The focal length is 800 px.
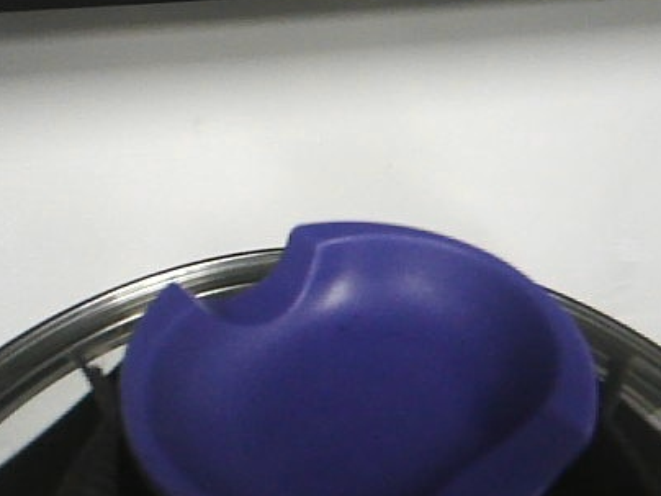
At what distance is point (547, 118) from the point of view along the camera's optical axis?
1.498 feet

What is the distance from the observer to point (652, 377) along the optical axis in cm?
18.2

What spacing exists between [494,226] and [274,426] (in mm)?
399

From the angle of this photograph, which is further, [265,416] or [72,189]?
[72,189]

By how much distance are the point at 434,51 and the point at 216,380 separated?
344 mm

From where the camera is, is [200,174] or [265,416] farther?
[200,174]

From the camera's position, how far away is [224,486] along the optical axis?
9.4cm

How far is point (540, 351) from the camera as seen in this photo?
105mm

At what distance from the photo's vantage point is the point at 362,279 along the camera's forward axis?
0.12 m

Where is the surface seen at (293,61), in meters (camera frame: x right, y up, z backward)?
(-0.019, 0.094, -0.401)

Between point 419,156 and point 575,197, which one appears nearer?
point 419,156

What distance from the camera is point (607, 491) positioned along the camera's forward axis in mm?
88

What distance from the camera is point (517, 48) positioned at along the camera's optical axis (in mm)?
430

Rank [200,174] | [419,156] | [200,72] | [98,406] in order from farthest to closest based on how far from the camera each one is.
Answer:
1. [419,156]
2. [200,174]
3. [200,72]
4. [98,406]

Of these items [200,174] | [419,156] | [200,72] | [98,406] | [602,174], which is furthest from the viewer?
[602,174]

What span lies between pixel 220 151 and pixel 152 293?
0.26m

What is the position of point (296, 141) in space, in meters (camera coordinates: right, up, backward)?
(-0.018, 0.056, -0.424)

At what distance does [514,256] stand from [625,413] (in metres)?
0.41

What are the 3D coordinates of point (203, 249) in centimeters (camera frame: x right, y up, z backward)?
(-6.9, -0.1, -44.4)

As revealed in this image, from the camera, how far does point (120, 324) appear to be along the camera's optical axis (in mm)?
169

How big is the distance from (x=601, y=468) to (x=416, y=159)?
14.45 inches

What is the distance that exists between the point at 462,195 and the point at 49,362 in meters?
0.34

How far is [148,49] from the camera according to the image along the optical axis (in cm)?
37.9
